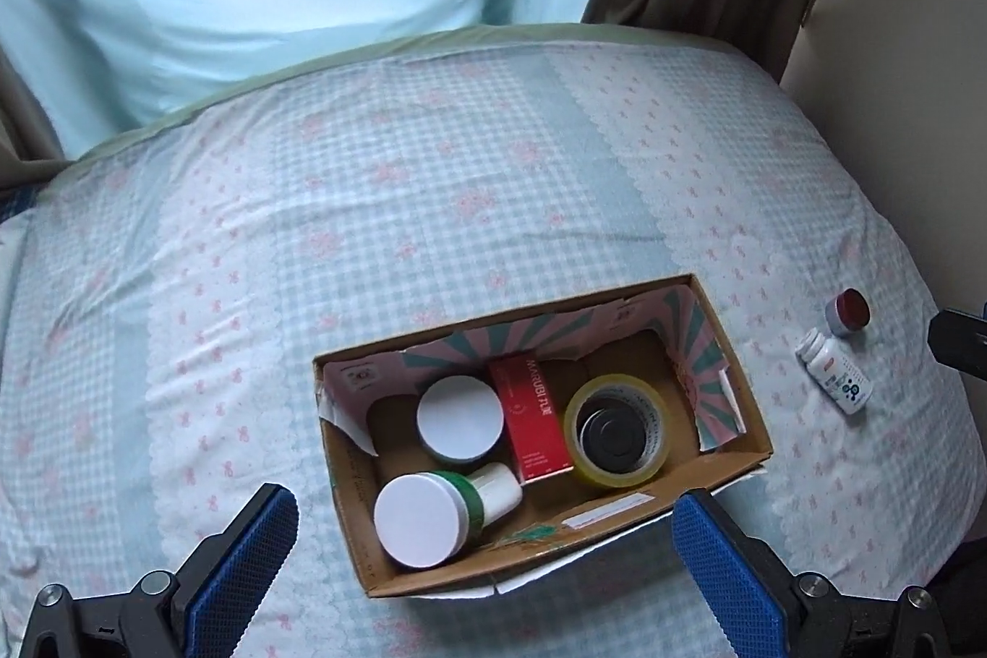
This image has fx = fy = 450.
Going straight from the small red-capped jar at [847, 312] to the cardboard box at [726, 467] covers 309 millimeters.
The estimated width of the white-lidded jar at [460, 418] is 68 millimeters.
In reality, the red carton is 42 millimeters wide.
The red carton at [536, 418] lies at a distance from the white pill bottle at [836, 371] of about 350 millimeters.
In camera coordinates, the white-lidded jar at [460, 418] has a depth of 348 millimeters.
Comparing the cardboard box with the white pill bottle, the object at greater depth is the white pill bottle.
